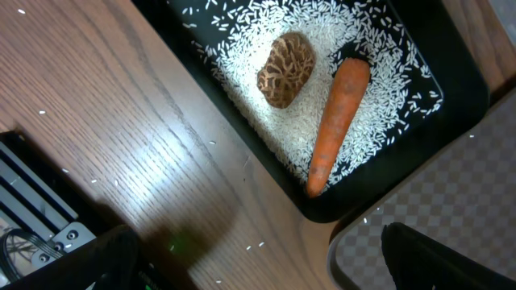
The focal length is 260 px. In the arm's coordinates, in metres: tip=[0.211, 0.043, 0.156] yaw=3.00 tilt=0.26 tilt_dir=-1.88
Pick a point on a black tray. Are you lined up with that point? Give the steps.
Black tray: at (422, 15)
Where the gripper would land: (252, 147)
Gap right in the picture ≈ 0.143 m
Gap up in the picture ≈ 0.117 m
Picture right, in the arm's axes = (cos(yaw), sin(yaw)) = (cos(3.00), sin(3.00)) = (-0.990, 0.141)
Picture up, in the arm's axes = (-sin(yaw), cos(yaw)) = (-0.141, -0.990)
Move = gap right × picture right + gap up × picture up = 0.143 × (-0.990, 0.141) + 0.117 × (-0.141, -0.990) = (-0.158, -0.096) m
Goal = tip + move = (0.211, 0.043) + (-0.158, -0.096) = (0.053, -0.053) m
Distance to move = √((-0.158)² + (-0.096)²) = 0.185 m
Lined up (within 0.02 m)? 0.185 ≥ 0.02, so no
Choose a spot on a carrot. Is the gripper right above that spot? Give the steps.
Carrot: at (351, 76)
Where the gripper would land: (252, 147)
Gap right in the picture ≈ 0.085 m
Gap up in the picture ≈ 0.066 m
Picture right, in the arm's axes = (cos(yaw), sin(yaw)) = (cos(3.00), sin(3.00)) = (-0.990, 0.141)
Picture up, in the arm's axes = (-sin(yaw), cos(yaw)) = (-0.141, -0.990)
Move = gap right × picture right + gap up × picture up = 0.085 × (-0.990, 0.141) + 0.066 × (-0.141, -0.990) = (-0.093, -0.053) m
Goal = tip + move = (0.211, 0.043) + (-0.093, -0.053) = (0.118, -0.010) m
Distance to move = √((-0.093)² + (-0.053)²) = 0.107 m
Lined up (within 0.02 m)? 0.107 ≥ 0.02, so no
